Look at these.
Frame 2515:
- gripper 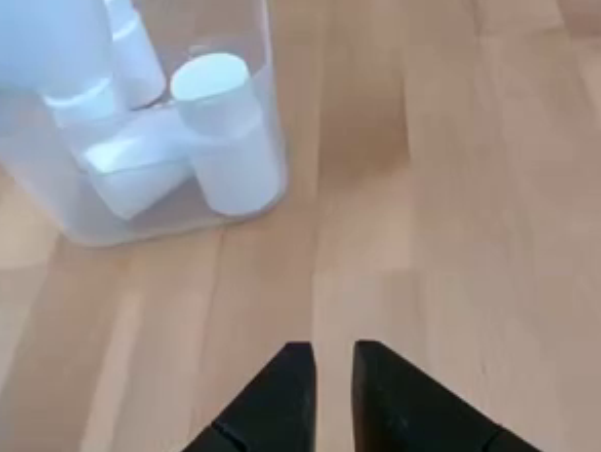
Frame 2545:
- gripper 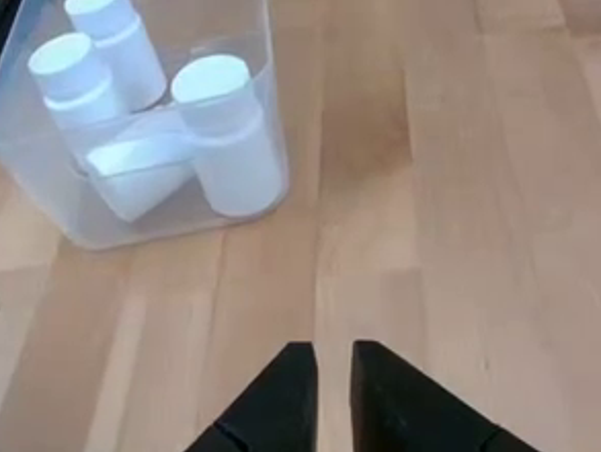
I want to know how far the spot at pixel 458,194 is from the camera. 324 mm
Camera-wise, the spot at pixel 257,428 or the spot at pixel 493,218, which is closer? the spot at pixel 257,428
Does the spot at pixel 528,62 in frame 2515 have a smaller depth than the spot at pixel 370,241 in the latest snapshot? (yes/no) no
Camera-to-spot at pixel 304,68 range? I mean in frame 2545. 420 mm
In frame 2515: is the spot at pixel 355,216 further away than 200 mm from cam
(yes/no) yes
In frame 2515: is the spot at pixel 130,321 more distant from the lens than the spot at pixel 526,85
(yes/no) no
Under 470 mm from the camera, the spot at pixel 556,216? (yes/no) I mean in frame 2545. yes
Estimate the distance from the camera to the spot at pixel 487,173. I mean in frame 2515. 331 mm
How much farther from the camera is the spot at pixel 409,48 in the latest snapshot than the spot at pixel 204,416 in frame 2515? 151 mm
